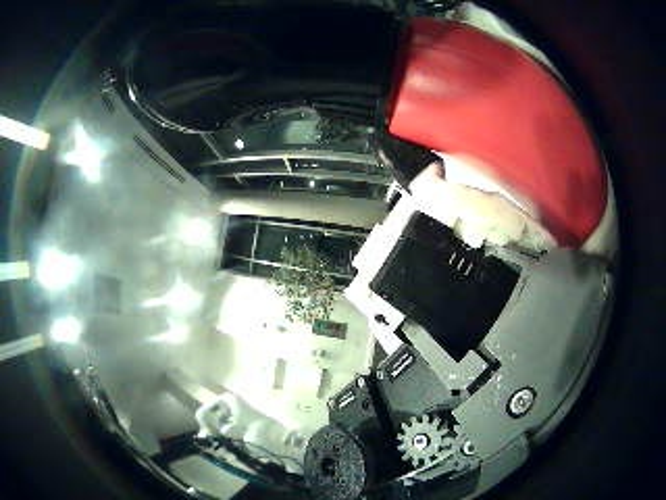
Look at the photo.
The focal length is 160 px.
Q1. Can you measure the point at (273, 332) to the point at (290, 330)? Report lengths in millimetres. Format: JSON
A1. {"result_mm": 400}

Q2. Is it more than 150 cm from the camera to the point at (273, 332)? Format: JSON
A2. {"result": true}

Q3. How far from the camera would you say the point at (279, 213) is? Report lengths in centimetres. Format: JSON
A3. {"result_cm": 315.0}

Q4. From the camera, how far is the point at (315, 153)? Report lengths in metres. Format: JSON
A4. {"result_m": 2.245}

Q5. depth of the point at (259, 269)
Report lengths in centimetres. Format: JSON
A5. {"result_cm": 376.0}

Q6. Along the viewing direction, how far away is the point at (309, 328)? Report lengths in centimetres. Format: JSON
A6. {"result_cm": 318.2}

